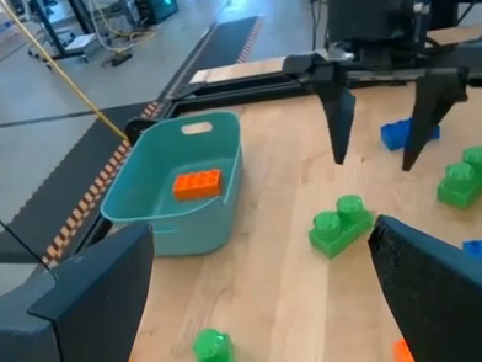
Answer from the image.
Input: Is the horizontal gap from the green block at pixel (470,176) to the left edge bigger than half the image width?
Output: yes
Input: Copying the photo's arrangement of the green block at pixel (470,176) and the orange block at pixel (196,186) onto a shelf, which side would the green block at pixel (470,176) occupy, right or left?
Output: right
